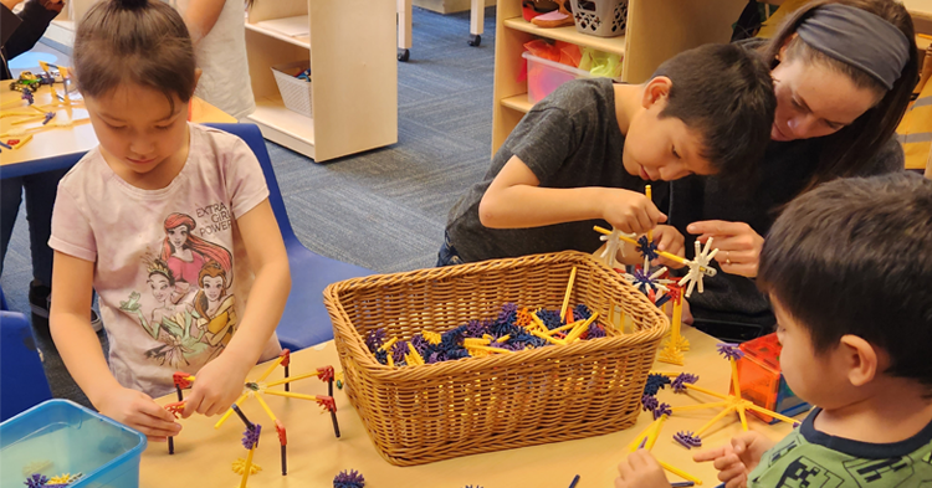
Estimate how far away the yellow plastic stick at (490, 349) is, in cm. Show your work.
Edges: (468, 346), (513, 351)
Real span ≈ 5.8 cm
Span in the image = √((513 - 468)² + (351 - 346)²) = 45 px
Focal length ≈ 790 px
Depth = focal length × real span / span in the image = 790 × 5.8 / 45 = 101.8 cm
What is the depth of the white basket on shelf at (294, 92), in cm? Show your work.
Edges: (306, 60), (306, 117)
Real span ≈ 27.0 cm
Span in the image = 117 - 60 = 57 px
Depth = focal length × real span / span in the image = 790 × 27.0 / 57 = 374.2 cm
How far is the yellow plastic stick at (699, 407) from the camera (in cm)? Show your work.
Edges: (671, 410), (727, 403)
Real span ≈ 7.5 cm
Span in the image = √((727 - 671)² + (410 - 403)²) = 56 px
Depth = focal length × real span / span in the image = 790 × 7.5 / 56 = 105.8 cm
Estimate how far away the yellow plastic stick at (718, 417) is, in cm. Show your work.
Edges: (694, 433), (736, 405)
Real span ≈ 6.5 cm
Span in the image = √((736 - 694)² + (433 - 405)²) = 50 px
Depth = focal length × real span / span in the image = 790 × 6.5 / 50 = 102.7 cm
